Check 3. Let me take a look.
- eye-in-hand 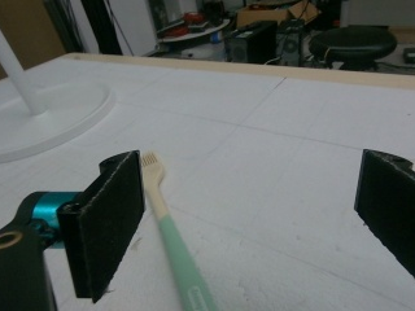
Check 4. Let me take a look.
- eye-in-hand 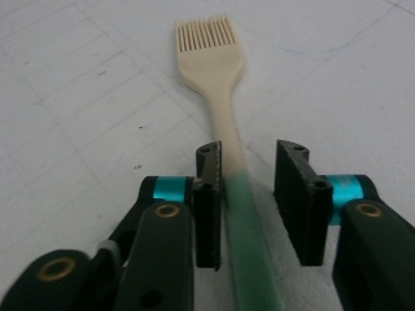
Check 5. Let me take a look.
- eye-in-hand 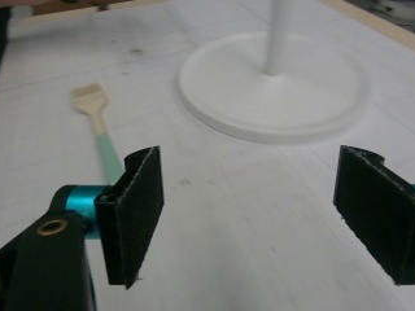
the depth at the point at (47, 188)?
22.2 centimeters
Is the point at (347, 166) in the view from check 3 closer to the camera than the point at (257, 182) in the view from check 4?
No
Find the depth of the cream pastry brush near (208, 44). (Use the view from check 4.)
14.3 centimeters
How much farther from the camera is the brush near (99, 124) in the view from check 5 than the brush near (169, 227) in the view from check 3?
7.1 centimeters
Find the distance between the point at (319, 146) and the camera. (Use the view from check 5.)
23.8 centimeters
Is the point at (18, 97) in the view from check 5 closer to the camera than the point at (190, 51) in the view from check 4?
No
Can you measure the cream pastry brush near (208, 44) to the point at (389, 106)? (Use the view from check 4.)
9.0 centimeters
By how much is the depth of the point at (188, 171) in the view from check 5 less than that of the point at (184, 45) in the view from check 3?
246.5 centimeters
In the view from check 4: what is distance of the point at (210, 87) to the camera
12.9 centimeters
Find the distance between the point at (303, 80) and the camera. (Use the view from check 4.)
12.9 centimeters
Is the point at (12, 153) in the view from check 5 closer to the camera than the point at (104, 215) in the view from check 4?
No
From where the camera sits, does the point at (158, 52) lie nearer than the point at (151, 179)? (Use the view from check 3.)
No
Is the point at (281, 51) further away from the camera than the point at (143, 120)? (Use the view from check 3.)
Yes
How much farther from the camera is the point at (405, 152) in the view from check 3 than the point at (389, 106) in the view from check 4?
10.1 centimeters
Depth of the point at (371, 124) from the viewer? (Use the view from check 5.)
25.5 centimeters
